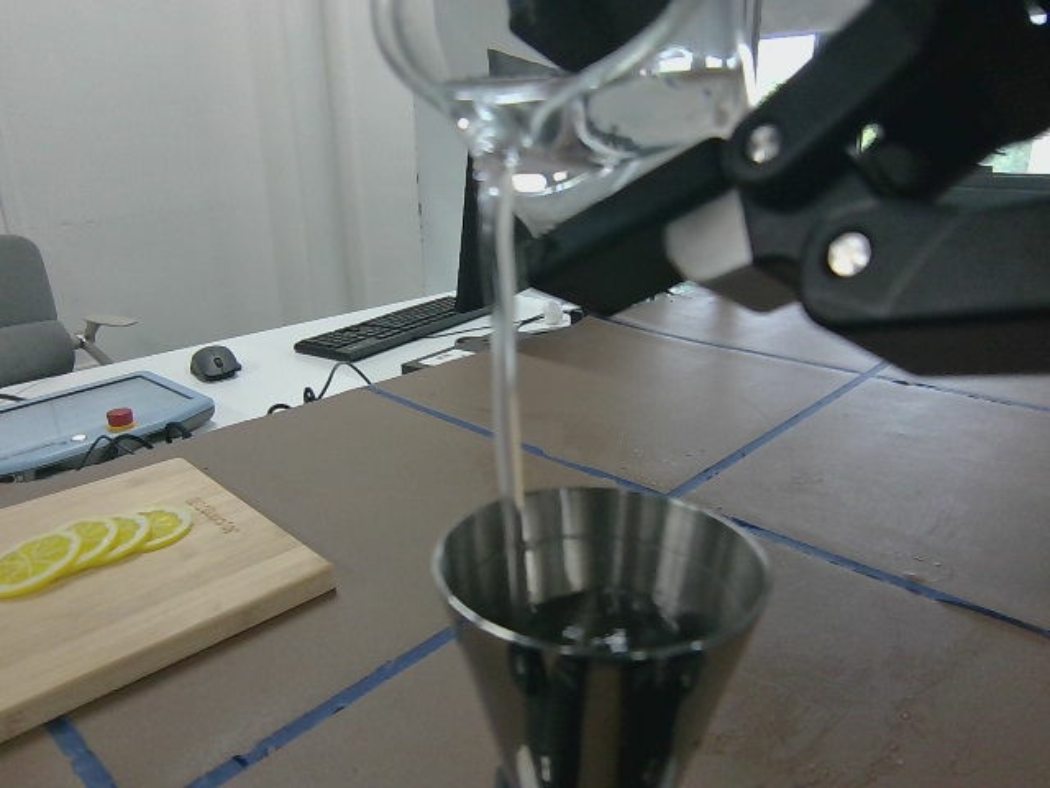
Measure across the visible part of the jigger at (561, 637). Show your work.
True size ≈ 4.8 cm
Edge pixels: (458, 637), (745, 637)
Apparent size = 745 - 458 = 287 px
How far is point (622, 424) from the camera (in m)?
0.731
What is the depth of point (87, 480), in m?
0.618
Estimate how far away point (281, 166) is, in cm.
269.3
